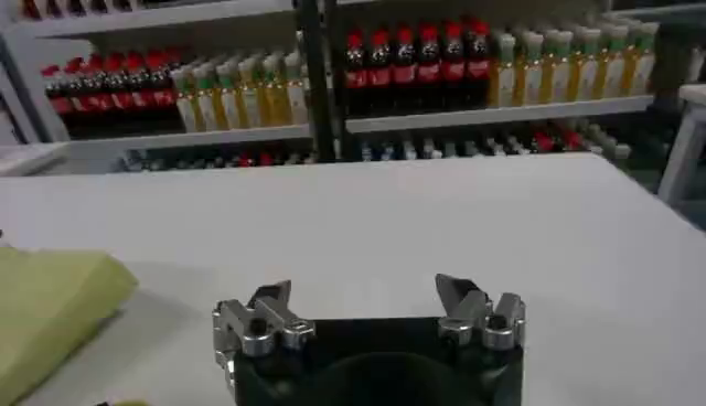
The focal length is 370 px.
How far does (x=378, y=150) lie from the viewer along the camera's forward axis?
4.347 ft

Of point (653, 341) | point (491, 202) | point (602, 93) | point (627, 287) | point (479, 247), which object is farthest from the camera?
point (602, 93)

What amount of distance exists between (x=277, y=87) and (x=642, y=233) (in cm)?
100.5

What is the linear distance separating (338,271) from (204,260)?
0.538ft

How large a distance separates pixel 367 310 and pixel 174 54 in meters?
1.22

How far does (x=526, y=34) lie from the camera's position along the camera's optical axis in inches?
40.57

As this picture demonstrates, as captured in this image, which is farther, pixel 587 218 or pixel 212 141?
pixel 212 141

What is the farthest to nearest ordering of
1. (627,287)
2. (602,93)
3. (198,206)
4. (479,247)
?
(602,93) → (198,206) → (479,247) → (627,287)

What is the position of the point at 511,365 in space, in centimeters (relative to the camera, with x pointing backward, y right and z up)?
(-13.2, 5.6, -5.7)

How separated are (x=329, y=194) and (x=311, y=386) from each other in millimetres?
440

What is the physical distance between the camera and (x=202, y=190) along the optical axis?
0.61 m

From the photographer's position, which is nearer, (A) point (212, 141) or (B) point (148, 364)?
(B) point (148, 364)

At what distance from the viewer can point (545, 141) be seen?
1.13 meters

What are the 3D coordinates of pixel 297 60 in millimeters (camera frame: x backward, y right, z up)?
(-1101, -182, 453)

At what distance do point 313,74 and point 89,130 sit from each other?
83.2 cm

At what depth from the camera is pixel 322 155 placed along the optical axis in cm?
108.8

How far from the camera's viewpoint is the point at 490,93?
3.596 feet

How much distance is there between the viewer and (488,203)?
0.49 m

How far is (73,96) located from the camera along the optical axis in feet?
3.85

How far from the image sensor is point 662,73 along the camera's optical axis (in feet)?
3.28

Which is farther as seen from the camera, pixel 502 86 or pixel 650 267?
pixel 502 86

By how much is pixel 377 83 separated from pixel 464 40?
0.27 meters

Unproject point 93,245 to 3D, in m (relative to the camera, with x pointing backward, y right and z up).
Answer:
(-0.483, -0.353, -0.047)
